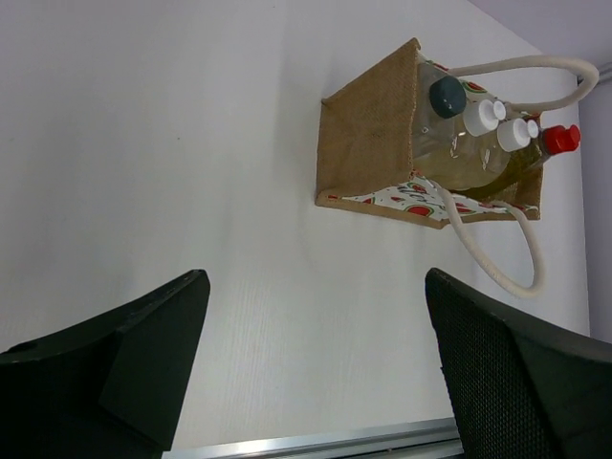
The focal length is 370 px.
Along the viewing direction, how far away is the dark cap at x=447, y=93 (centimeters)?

32.5 centimeters

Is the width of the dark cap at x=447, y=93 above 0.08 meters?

no

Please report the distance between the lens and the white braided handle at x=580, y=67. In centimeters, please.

30.4 centimeters

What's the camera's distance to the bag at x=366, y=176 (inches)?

15.0 inches

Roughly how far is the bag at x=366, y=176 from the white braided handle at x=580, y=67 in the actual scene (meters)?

0.199 meters

